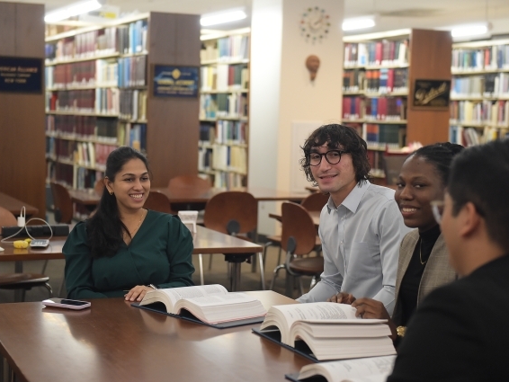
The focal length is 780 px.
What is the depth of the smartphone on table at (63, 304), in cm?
255.9
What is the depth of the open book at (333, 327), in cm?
198.0
